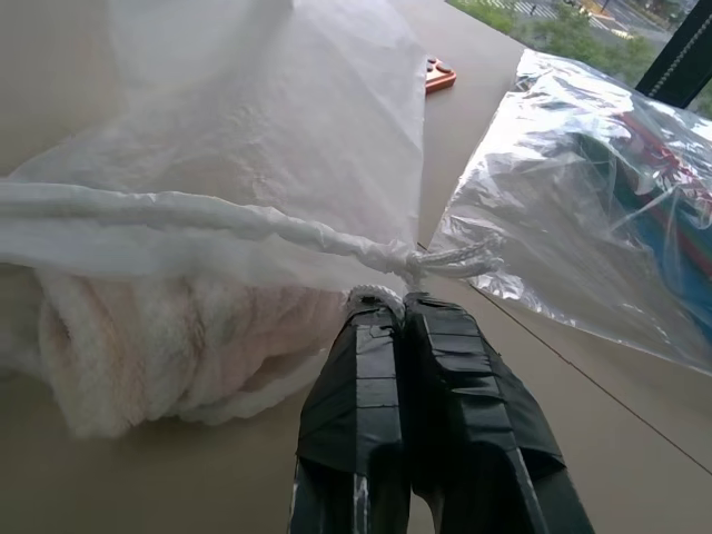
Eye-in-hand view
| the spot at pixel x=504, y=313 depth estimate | 233 mm |
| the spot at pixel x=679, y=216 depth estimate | 262 mm |
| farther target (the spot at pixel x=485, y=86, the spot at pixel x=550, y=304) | The spot at pixel x=485, y=86 |
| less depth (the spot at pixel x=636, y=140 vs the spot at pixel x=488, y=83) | The spot at pixel x=636, y=140 |
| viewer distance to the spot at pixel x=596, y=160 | 288 mm |
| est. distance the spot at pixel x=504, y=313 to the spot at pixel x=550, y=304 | 31 mm |
